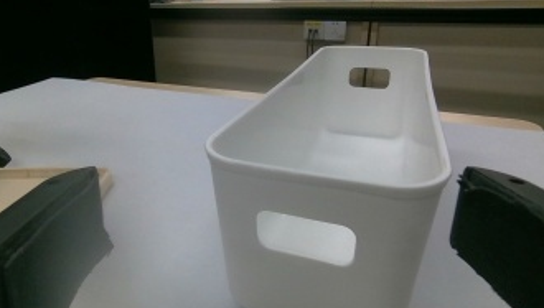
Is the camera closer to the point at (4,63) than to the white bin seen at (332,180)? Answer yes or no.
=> No.
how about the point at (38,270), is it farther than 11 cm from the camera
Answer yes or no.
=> No.
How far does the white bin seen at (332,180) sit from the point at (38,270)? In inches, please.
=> Best guess: 3.7 in.
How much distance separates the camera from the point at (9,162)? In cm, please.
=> I'd say 32.5 cm.
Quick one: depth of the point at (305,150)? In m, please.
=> Estimated at 0.341 m.
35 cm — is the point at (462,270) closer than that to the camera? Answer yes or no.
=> Yes.
